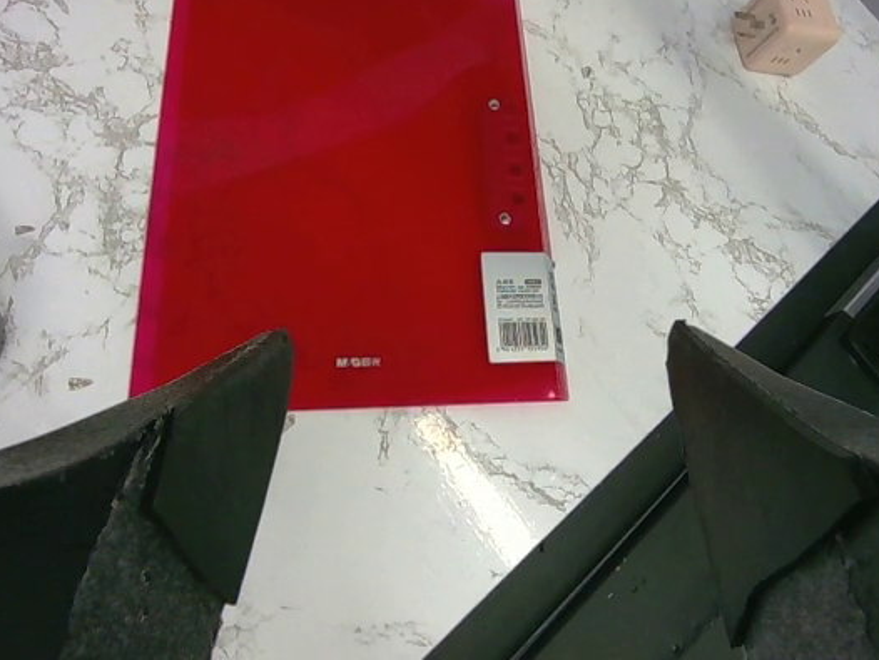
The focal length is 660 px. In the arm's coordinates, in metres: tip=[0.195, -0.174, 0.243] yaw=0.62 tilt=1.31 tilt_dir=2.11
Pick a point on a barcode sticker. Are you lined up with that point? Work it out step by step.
Barcode sticker: pixel (517, 279)
Where the gripper would land if lowered straight down: (355, 465)
Error right in the image ≈ 0.089 m
Error up in the image ≈ 0.113 m
Image right, in the arm's axes = (cos(yaw), sin(yaw)) = (cos(0.62), sin(0.62)) = (0.814, 0.581)
Image up, in the arm's axes = (-sin(yaw), cos(yaw)) = (-0.581, 0.814)
Move = error right × image right + error up × image up = 0.089 × (0.814, 0.581) + 0.113 × (-0.581, 0.814) = (0.007, 0.144) m
Target = tip + move = (0.195, -0.174) + (0.007, 0.144) = (0.202, -0.030) m
Distance to move = √(0.007² + 0.144²) = 0.144 m
Lined up (within 0.02 m)? 0.144 ≥ 0.02, so no
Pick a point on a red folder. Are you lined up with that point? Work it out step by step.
Red folder: pixel (346, 167)
Where the gripper would land if lowered straight down: (355, 465)
Error right in the image ≈ -0.021 m
Error up in the image ≈ 0.179 m
Image right, in the arm's axes = (cos(yaw), sin(yaw)) = (cos(0.62), sin(0.62)) = (0.814, 0.581)
Image up, in the arm's axes = (-sin(yaw), cos(yaw)) = (-0.581, 0.814)
Move = error right × image right + error up × image up = -0.021 × (0.814, 0.581) + 0.179 × (-0.581, 0.814) = (-0.121, 0.134) m
Target = tip + move = (0.195, -0.174) + (-0.121, 0.134) = (0.074, -0.040) m
Distance to move = √((-0.121)² + 0.134²) = 0.181 m
Lined up (within 0.02 m)? 0.181 ≥ 0.02, so no
